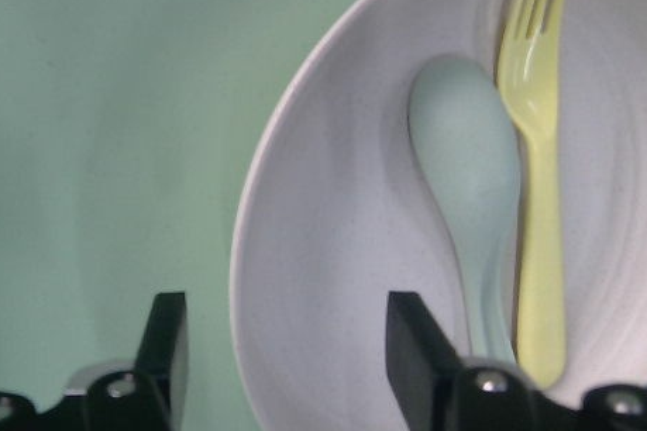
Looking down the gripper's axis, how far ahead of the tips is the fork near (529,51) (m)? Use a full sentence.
The forward distance from the fingertips along the gripper's pointing direction to the fork near (529,51) is 0.068 m.
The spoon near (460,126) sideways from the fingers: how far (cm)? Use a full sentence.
I need to move sideways to line up with the spoon near (460,126), and the move is 5.3 cm to the right.
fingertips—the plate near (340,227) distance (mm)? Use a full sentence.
The separation between the fingertips and the plate near (340,227) measures 50 mm.
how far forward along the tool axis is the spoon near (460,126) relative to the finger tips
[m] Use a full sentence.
Moving straight along its axis, the tool tip reaches the level of the spoon near (460,126) after 0.049 m.
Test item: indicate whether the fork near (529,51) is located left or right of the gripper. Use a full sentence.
In the photo, the fork near (529,51) is found to the right of the gripper.
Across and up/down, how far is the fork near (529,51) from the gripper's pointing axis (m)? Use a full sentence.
The sideways and vertical offset from the gripper's axis to the fork near (529,51) is 0.079 m to the right and 0.064 m up.
